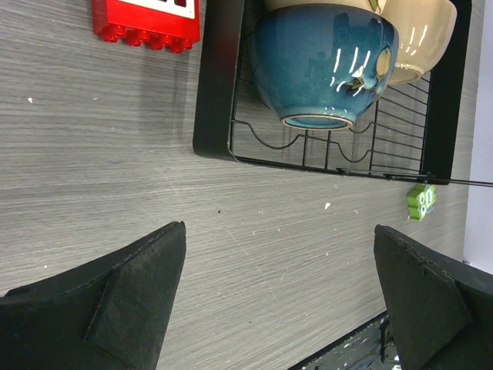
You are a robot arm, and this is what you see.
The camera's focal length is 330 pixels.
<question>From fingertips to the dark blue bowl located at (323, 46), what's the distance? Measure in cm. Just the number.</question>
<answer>13.4</answer>
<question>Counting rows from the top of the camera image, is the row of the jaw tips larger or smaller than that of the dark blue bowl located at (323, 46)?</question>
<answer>Larger.</answer>
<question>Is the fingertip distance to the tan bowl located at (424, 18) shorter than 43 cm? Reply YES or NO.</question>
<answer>YES.</answer>
